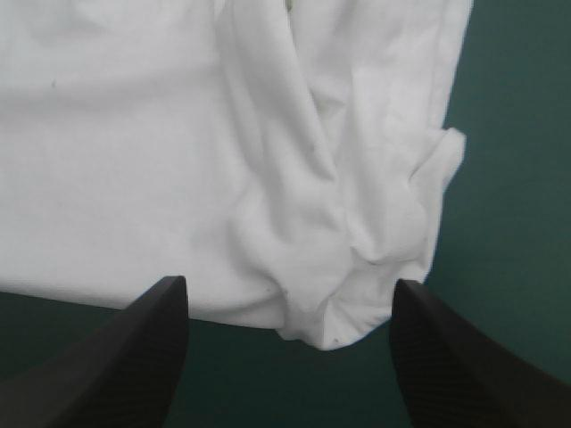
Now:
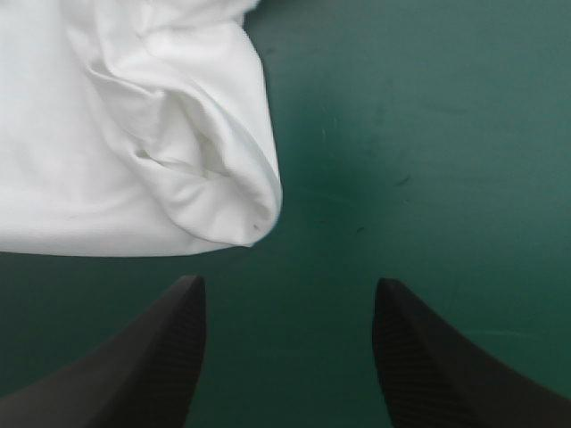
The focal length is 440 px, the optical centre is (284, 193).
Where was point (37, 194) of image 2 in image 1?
[140, 260]
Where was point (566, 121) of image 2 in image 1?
out of view
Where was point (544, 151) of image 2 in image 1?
[560, 236]
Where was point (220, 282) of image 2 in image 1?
[274, 341]
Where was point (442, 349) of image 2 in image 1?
on the gripper
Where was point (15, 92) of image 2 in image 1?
[135, 183]
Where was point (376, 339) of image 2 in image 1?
on the gripper
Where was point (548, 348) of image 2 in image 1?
out of view
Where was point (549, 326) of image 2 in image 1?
out of view
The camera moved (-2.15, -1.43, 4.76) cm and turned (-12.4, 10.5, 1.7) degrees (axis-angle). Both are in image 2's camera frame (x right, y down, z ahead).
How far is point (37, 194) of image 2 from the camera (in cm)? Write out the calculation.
In image 1: (140, 260)
Lens distortion: small
Without the rotation = (140, 260) rotated by (12.4, -10.5, -1.7) degrees = (47, 171)
Parallax in y = 171 - 194 = -23 px
Pixels from centre = 171 - 193 = -22 px
Depth = (focal length × move down - pixels from centre × move ahead) / parallax = (440 × (-1.43) - (-22) × 4.76) / (-23) = (-629.2 - (-104.72)) / (-23) = -524.48 / (-23) = 22.8 cm
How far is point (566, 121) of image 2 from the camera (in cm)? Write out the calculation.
In image 1: out of view, so can't triangulate
Estimated depth ≈ 20.3 cm
